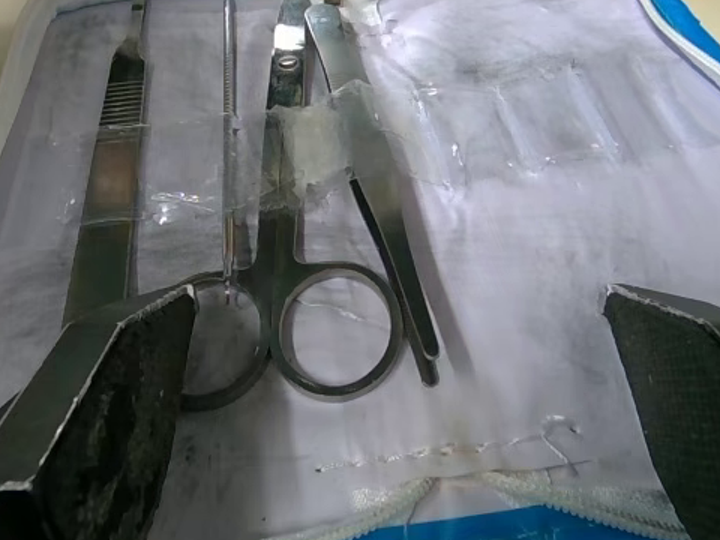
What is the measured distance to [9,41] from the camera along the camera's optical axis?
15.8 cm

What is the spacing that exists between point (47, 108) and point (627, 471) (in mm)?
139

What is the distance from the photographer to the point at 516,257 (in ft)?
0.36

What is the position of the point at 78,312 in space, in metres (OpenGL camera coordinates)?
(-0.046, -0.007, -0.095)

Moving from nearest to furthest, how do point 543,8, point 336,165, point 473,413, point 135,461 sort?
point 135,461 < point 473,413 < point 336,165 < point 543,8

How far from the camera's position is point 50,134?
13.0 cm

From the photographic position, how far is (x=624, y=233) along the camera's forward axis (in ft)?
0.37

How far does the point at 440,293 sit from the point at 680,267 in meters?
0.04

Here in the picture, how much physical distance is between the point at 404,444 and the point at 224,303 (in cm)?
4.0

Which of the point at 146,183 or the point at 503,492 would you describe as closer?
the point at 503,492

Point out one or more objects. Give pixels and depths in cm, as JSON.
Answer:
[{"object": "thin probe", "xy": [228, 140], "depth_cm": 12.7}]

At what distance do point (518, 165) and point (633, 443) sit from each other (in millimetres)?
57

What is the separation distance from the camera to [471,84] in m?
0.14

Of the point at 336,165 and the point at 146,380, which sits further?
the point at 336,165

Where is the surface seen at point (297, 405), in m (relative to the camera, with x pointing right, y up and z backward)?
(-0.010, -0.022, -0.095)

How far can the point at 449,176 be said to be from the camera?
120 millimetres

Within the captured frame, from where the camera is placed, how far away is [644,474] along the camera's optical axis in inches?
3.48

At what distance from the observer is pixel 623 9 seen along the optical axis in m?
0.15
